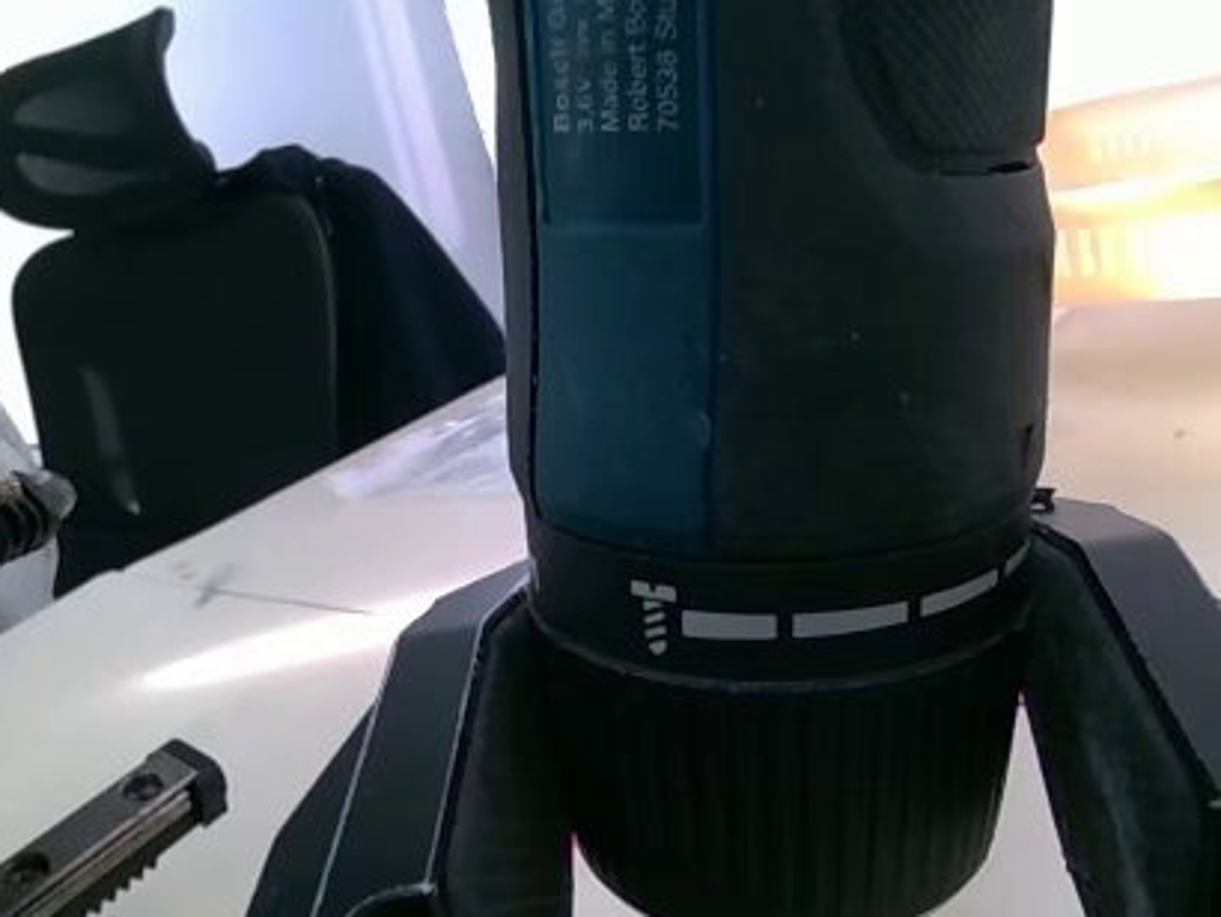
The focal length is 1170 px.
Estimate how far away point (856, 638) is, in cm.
7.6
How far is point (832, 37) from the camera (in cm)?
6.6
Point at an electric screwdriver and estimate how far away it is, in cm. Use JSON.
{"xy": [769, 7], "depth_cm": 6.5}
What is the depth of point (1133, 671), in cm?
6.9
